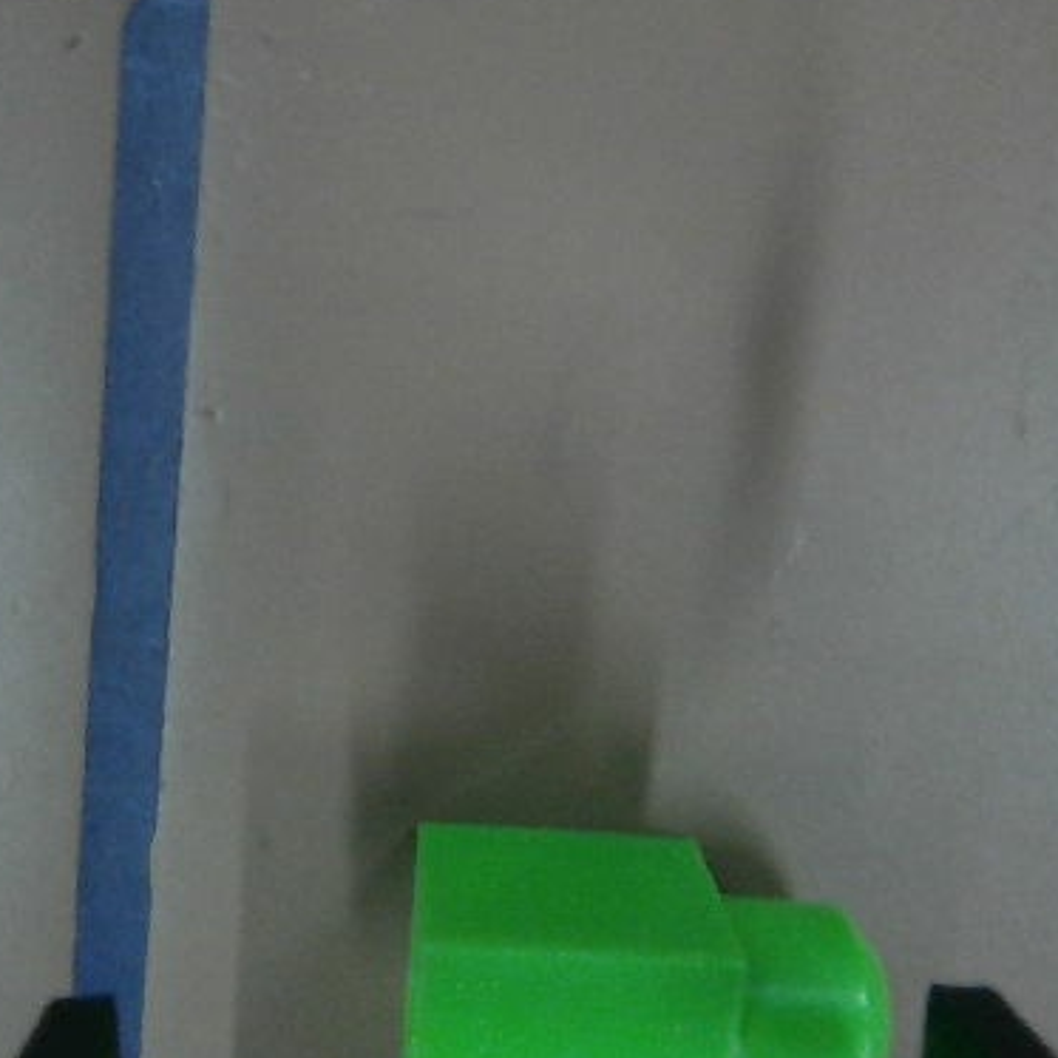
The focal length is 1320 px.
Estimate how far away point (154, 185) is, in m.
0.16
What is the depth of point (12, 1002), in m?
0.19
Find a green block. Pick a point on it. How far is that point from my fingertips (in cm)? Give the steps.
Where the fingertips would meet: at (514, 1022), depth: about 16.0 cm
Green block: at (616, 1028), depth: about 15.0 cm
Forward = object depth - fingertip depth = 15.0 - 16.0 = -1.0 cm
Right of the fingertips: about 1.1 cm
Down from the fingertips: about -0.3 cm
Distance = sqrt(forward^2 + right^2 + down^2) = sqrt((-1.0)^2 + 1.1^2 + (-0.3)^2) = 1.5 cm
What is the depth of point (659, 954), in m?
0.15
